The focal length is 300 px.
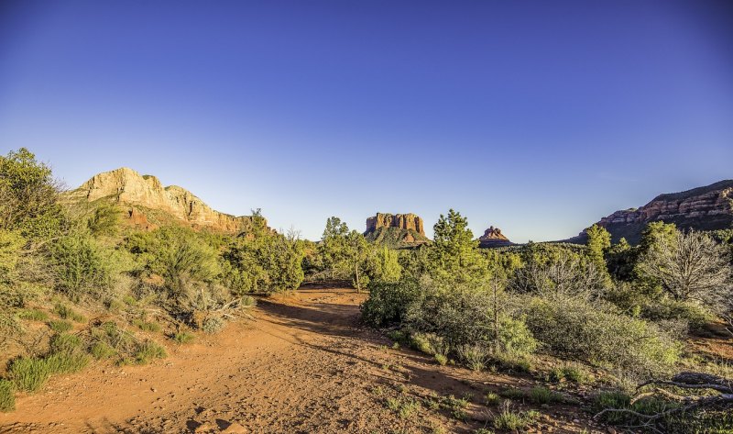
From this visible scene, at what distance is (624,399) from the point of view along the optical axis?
5734mm

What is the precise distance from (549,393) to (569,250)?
4156 cm

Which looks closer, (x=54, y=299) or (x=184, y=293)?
(x=54, y=299)

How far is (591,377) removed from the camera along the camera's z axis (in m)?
7.70

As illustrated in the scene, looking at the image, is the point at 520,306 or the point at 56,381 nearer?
the point at 56,381

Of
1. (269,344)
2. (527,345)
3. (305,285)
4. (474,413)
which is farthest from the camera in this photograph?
(305,285)

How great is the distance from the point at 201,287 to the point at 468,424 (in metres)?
14.0

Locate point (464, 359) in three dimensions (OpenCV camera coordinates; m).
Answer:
(3.10, 4.47, 9.45)

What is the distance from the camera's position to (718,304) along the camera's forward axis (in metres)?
15.7

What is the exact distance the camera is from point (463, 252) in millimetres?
16969

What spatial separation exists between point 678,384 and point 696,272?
1942 cm

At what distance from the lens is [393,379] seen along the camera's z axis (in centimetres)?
794

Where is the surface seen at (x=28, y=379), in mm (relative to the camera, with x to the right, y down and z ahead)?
(-6827, 3279, 6074)

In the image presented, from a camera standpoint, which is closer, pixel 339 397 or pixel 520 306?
pixel 339 397

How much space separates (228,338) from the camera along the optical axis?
12.3 metres

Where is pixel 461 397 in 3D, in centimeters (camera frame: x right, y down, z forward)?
(212, 404, 673)

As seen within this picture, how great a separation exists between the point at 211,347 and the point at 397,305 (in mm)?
8310

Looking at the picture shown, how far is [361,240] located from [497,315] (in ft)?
75.2

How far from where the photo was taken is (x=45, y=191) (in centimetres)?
988

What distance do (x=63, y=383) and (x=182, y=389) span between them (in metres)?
2.39

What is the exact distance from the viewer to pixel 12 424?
5086 mm

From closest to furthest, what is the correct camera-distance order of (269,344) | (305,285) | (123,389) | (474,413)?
(474,413) → (123,389) → (269,344) → (305,285)

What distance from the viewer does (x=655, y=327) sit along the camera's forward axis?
33.7ft
